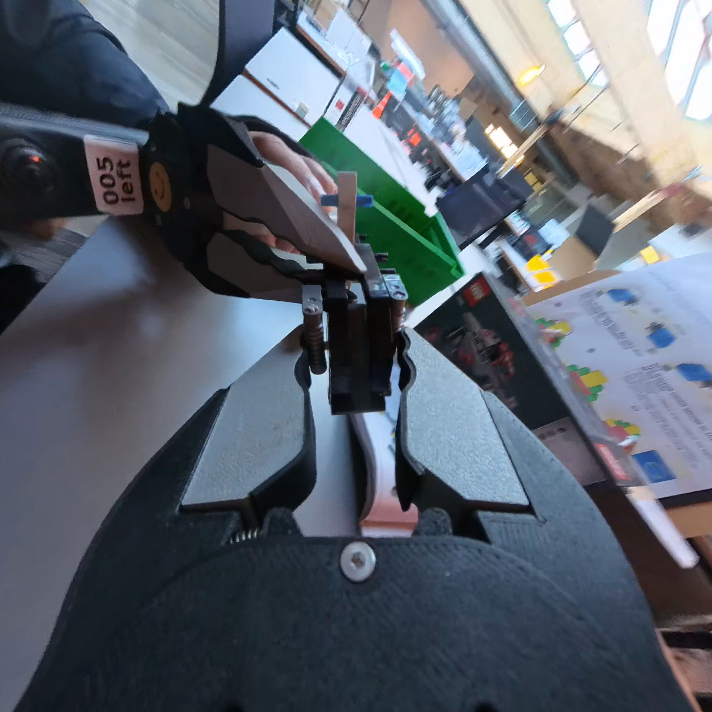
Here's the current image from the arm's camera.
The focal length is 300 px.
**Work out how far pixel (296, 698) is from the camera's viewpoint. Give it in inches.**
It's 1.5 in away.

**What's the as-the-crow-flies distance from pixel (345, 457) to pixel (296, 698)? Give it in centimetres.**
About 23.2 cm.

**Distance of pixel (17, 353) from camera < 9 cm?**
nope

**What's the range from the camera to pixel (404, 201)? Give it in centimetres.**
58.3 cm or so.

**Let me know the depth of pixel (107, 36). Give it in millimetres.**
Close to 263 mm.

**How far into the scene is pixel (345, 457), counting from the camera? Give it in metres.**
0.264 m, roughly.

